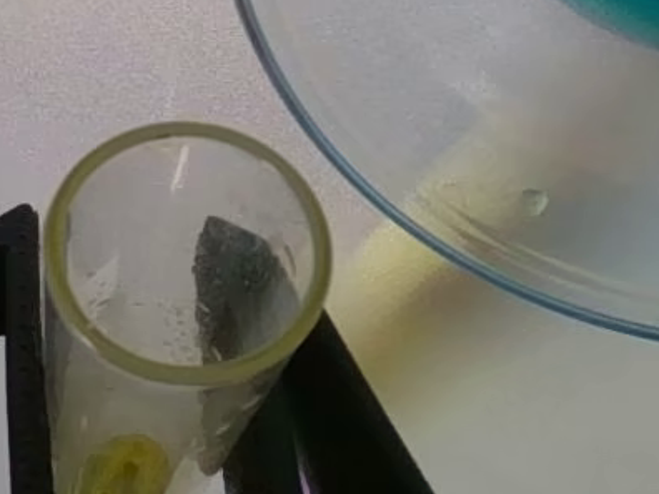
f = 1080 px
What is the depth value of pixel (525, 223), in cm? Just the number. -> 13.3
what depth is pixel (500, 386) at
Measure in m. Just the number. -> 0.202
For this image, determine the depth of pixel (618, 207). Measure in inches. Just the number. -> 5.3
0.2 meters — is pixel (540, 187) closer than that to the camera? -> yes
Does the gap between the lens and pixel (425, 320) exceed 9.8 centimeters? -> yes
